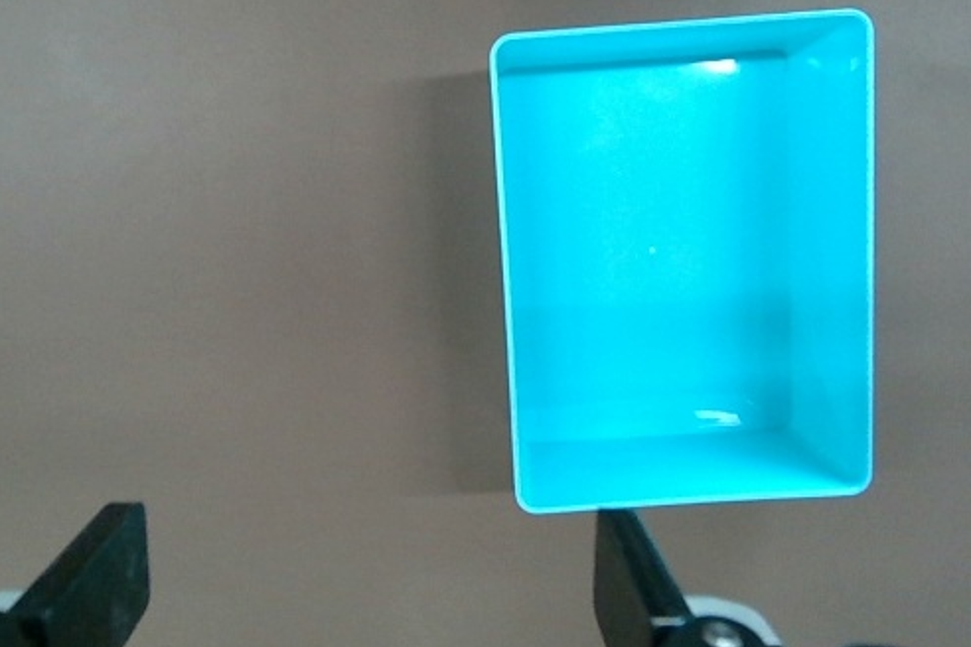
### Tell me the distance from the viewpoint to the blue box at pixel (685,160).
587mm.

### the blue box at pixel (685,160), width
256mm.

